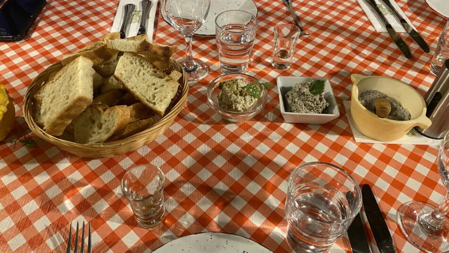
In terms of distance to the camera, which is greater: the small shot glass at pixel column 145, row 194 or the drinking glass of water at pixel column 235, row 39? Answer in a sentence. Comparing the small shot glass at pixel column 145, row 194 with the drinking glass of water at pixel column 235, row 39, the object at greater depth is the drinking glass of water.
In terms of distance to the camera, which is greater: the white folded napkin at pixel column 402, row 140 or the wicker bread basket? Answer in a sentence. Comparing the white folded napkin at pixel column 402, row 140 with the wicker bread basket, the object at greater depth is the white folded napkin.
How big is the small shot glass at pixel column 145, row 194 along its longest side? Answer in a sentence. The longest measurement of the small shot glass at pixel column 145, row 194 is around 8 centimeters.
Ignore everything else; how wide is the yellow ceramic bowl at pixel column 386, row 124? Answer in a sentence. The yellow ceramic bowl at pixel column 386, row 124 is approximately 12 centimeters in width.
